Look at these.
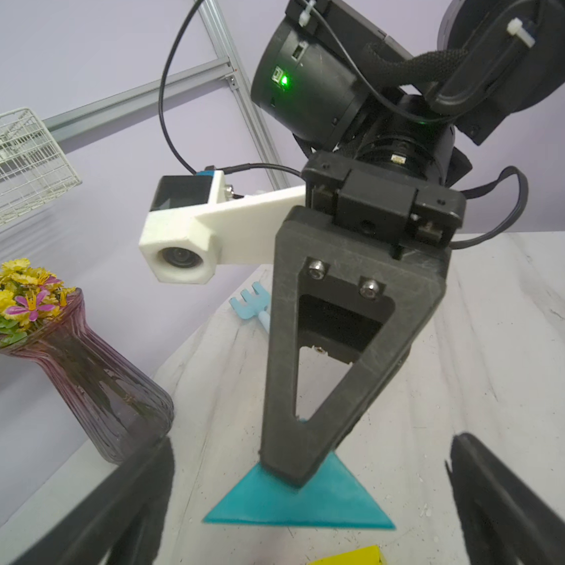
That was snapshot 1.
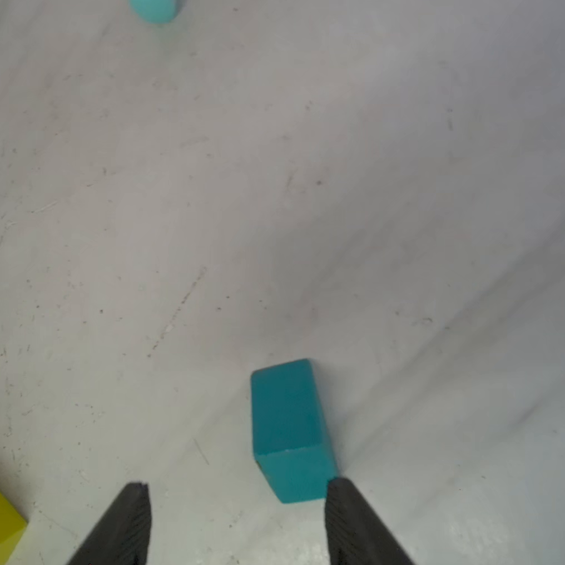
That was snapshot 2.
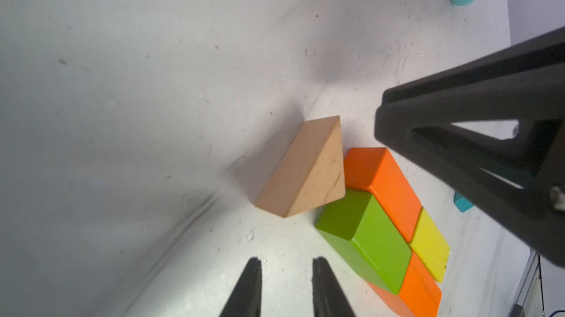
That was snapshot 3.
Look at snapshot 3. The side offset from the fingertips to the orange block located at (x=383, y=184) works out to 2.3 inches right.
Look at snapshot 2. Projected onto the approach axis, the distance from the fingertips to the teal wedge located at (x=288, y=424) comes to 2.2 inches.
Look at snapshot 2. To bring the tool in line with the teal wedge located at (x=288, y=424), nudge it right.
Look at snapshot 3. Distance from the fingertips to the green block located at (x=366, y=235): 2.3 inches.
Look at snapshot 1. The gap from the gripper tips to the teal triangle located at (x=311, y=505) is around 0.8 inches.
